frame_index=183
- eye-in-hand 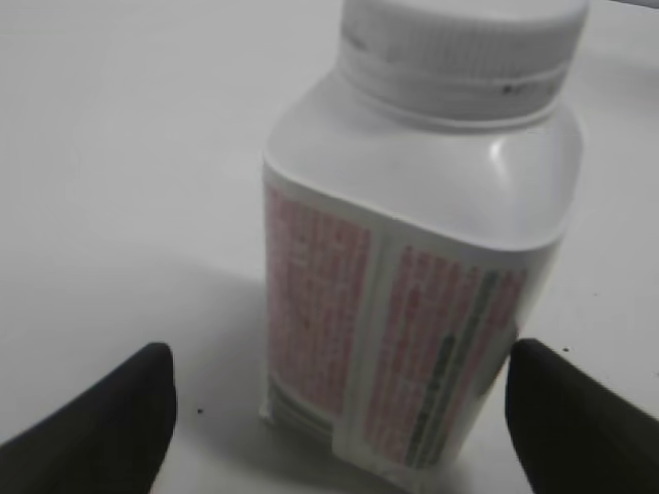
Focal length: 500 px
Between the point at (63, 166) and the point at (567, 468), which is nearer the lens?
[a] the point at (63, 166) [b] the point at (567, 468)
b

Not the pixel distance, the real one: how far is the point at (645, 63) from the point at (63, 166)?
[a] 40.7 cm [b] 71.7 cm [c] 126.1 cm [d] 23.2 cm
a

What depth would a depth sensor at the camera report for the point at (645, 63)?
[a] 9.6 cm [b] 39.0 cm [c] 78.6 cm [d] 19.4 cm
b

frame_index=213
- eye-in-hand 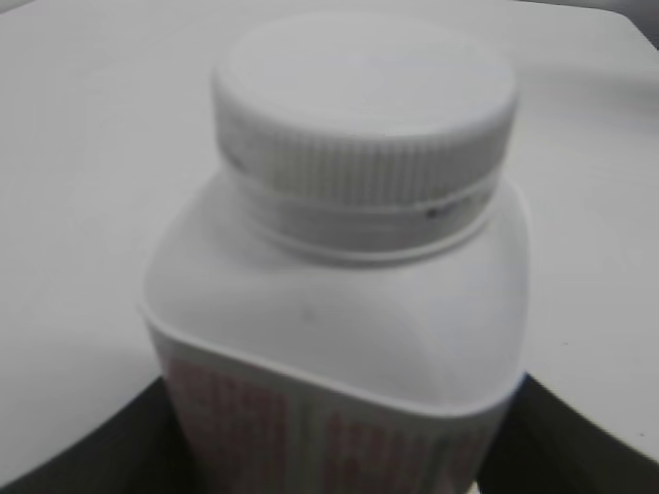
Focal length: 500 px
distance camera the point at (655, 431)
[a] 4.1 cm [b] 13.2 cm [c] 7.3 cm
b

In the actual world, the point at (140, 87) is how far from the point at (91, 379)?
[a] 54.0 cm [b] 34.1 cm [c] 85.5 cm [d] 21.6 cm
d

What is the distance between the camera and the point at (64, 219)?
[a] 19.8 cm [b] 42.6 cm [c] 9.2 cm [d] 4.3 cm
a

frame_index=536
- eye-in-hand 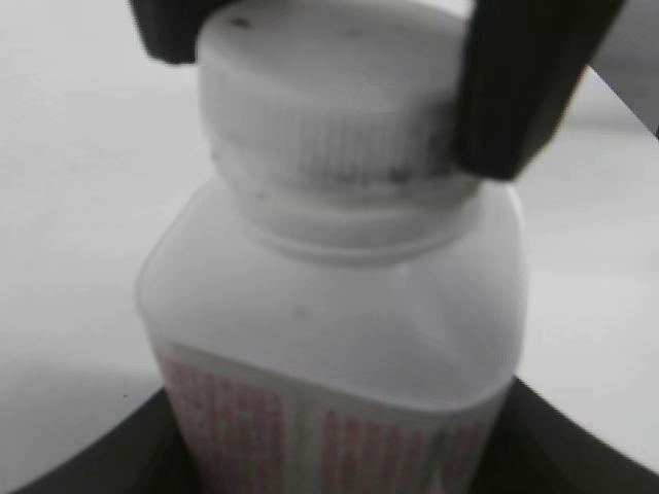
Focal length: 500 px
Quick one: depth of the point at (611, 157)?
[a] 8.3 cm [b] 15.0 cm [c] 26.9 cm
c

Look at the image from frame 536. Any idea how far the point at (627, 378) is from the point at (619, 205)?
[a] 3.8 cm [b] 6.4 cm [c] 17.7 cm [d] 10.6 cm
d

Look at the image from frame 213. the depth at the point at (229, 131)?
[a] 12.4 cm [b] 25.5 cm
b

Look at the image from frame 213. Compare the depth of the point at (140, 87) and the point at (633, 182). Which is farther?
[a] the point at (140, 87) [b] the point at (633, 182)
a

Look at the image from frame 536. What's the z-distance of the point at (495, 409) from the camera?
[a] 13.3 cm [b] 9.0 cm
b

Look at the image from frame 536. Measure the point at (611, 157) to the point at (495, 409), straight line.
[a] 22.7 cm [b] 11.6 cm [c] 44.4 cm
a

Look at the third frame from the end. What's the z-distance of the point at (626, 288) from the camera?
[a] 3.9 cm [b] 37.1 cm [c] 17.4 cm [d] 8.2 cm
c

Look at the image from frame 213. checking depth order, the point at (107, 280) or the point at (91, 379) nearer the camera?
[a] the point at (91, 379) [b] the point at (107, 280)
a

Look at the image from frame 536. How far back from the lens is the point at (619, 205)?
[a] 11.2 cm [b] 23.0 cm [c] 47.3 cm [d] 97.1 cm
b

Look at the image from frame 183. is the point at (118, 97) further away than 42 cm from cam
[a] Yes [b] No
b

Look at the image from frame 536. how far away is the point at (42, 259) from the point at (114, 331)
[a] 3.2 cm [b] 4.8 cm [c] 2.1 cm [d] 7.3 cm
b

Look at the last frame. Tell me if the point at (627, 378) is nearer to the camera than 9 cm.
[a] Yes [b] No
b

